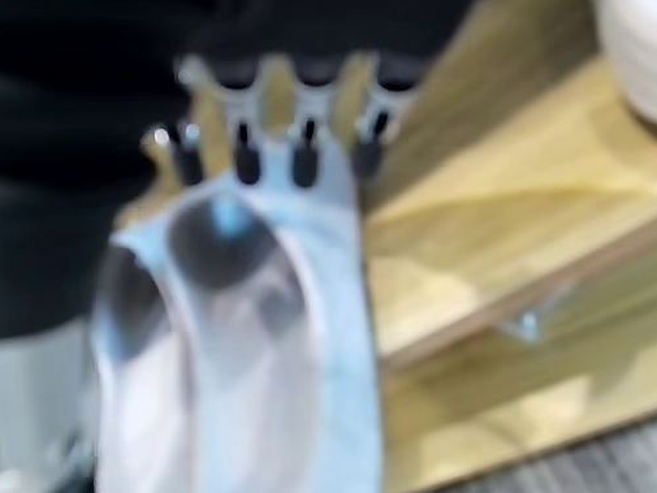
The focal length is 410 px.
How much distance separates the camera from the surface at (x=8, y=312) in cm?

6.7

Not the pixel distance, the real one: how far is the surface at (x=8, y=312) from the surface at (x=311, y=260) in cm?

12.1

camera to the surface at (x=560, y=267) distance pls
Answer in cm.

16.8

